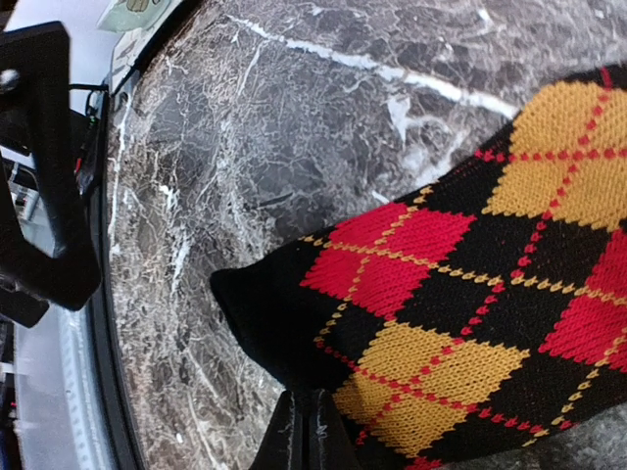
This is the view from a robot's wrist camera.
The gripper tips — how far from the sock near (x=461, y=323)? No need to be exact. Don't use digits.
fifty-two millimetres
